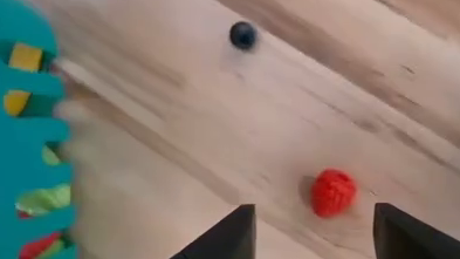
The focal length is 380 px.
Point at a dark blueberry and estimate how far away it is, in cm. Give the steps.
Pixel: (242, 33)
Edges: (228, 36), (258, 36)
Apparent size = 258 − 228 = 30 px
True size ≈ 1.7 cm
Distance = focal length × true size ÷ apparent size = 380 × 1.7 ÷ 30 = 21.5 cm
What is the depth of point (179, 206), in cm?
23.9
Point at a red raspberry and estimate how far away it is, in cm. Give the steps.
Pixel: (334, 191)
Edges: (333, 169), (333, 217)
Apparent size = 217 − 169 = 48 px
True size ≈ 2.7 cm
Distance = focal length × true size ÷ apparent size = 380 × 2.7 ÷ 48 = 21.4 cm
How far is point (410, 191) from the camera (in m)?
0.213
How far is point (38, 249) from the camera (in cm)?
20.7
